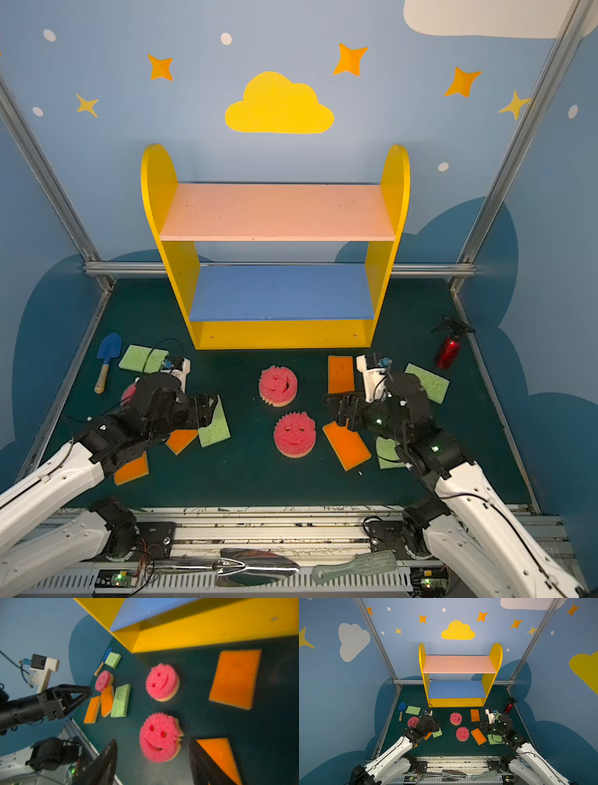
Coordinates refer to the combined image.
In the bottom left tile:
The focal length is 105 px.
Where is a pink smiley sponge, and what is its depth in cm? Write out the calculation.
Location: (159, 737)
Edge pixels: (139, 734), (180, 741)
Size in the image = √((180 - 139)² + (741 - 734)²) = 42 px
Real size ≈ 10.2 cm
Distance = focal length × real size / size in the image = 105 × 10.2 / 42 = 25.5 cm
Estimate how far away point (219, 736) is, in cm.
21.2
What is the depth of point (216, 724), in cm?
22.3
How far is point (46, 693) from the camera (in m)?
0.235
